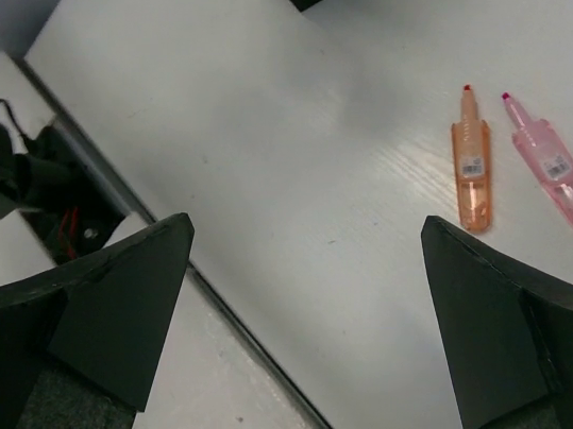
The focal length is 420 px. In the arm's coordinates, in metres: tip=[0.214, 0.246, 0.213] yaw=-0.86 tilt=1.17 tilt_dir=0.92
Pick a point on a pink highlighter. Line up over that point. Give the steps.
Pink highlighter: at (537, 141)
Going straight down, the gripper lands at: (424, 254)
Error right in the image ~ 0.086 m
Error up in the image ~ 0.075 m
Image right, in the arm's axes = (cos(yaw), sin(yaw)) = (cos(-0.86), sin(-0.86)) = (0.652, -0.758)
Image up, in the arm's axes = (-sin(yaw), cos(yaw)) = (0.758, 0.652)
Move = error right * image right + error up * image up = 0.086 * (0.652, -0.758) + 0.075 * (0.758, 0.652) = (0.113, -0.016) m
Target = tip + move = (0.214, 0.246) + (0.113, -0.016) = (0.327, 0.230) m
Length of the move = sqrt(0.113**2 + (-0.016)**2) = 0.114 m
Lined up before moving (within 0.02 m)? 0.114 >= 0.02, so no
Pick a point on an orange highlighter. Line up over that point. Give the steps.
Orange highlighter: at (471, 134)
Going straight down, the gripper lands at: (424, 254)
Error right in the image ~ 0.043 m
Error up in the image ~ 0.087 m
Image right, in the arm's axes = (cos(yaw), sin(yaw)) = (cos(-0.86), sin(-0.86)) = (0.652, -0.758)
Image up, in the arm's axes = (-sin(yaw), cos(yaw)) = (0.758, 0.652)
Move = error right * image right + error up * image up = 0.043 * (0.652, -0.758) + 0.087 * (0.758, 0.652) = (0.094, 0.024) m
Target = tip + move = (0.214, 0.246) + (0.094, 0.024) = (0.308, 0.270) m
Length of the move = sqrt(0.094**2 + 0.024**2) = 0.097 m
Lined up before moving (within 0.02 m)? 0.097 >= 0.02, so no
